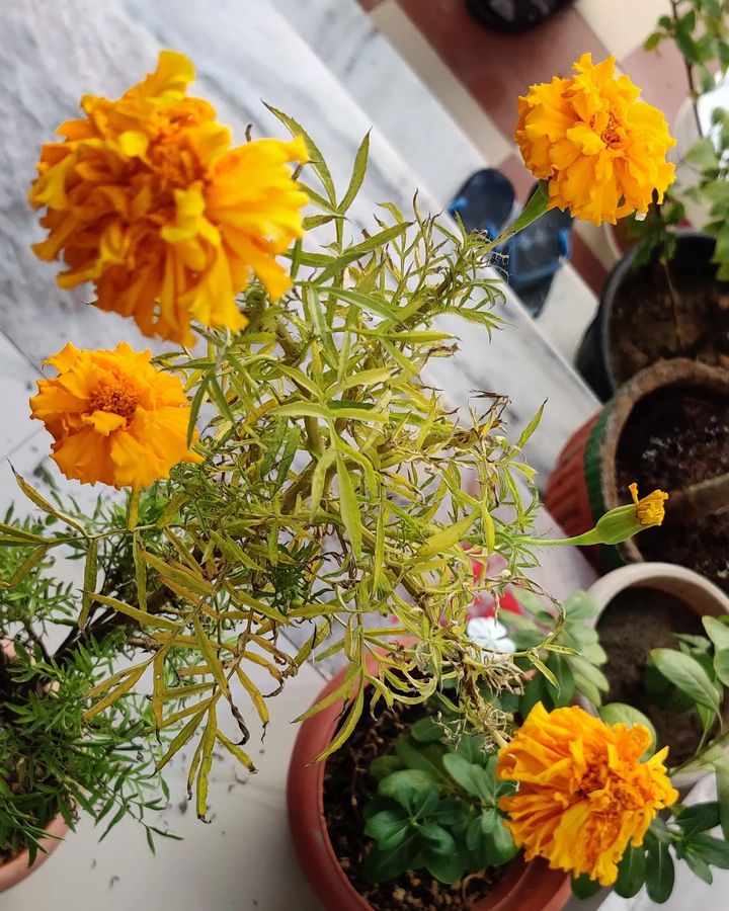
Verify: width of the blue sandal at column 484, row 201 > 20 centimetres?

no

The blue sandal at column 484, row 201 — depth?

169.2 centimetres

